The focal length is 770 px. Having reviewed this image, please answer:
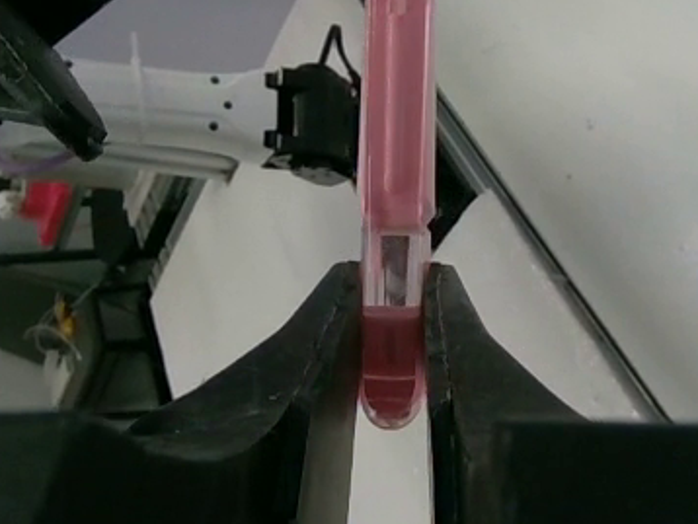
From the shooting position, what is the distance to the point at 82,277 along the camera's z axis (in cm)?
275.4

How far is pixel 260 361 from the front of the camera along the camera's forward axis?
0.098m

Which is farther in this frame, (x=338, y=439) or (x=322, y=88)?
(x=322, y=88)

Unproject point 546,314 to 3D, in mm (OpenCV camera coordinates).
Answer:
(141, 37, 541)

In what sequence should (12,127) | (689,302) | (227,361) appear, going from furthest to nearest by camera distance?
(227,361)
(12,127)
(689,302)

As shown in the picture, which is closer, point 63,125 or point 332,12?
point 63,125

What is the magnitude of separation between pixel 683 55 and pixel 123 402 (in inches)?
107.18

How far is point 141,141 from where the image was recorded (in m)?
0.568

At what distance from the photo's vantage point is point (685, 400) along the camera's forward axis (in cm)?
45.4

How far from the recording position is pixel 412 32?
0.132 meters

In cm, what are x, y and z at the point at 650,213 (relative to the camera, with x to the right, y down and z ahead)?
(19.5, -3.1, 47.9)

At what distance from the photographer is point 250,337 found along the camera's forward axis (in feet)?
3.025

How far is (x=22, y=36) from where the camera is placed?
13.7 centimetres

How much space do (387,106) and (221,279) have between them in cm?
88.1

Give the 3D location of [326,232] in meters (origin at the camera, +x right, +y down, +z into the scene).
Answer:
(-0.022, -0.031, 0.799)

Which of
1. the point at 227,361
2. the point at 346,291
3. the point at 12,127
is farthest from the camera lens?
the point at 227,361

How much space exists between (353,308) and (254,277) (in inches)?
31.75

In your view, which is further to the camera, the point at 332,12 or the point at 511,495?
the point at 332,12

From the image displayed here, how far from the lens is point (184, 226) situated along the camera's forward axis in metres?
1.110

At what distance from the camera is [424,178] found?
0.443 ft

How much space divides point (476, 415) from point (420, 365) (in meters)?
0.062

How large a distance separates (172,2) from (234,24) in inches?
3.02

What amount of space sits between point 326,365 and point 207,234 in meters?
0.964
